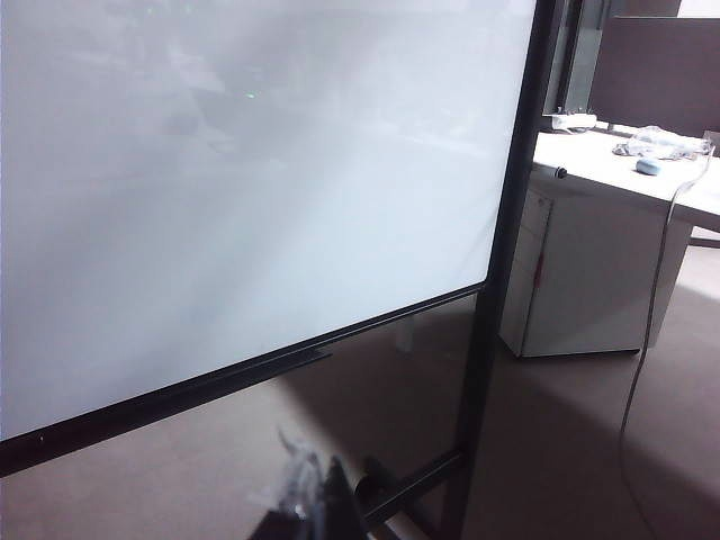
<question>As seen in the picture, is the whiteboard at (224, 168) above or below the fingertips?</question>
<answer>above</answer>
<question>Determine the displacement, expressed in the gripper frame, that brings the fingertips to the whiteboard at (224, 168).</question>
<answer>left by 0.119 metres, down by 0.056 metres and forward by 0.362 metres</answer>
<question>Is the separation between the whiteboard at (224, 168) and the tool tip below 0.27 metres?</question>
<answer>no</answer>
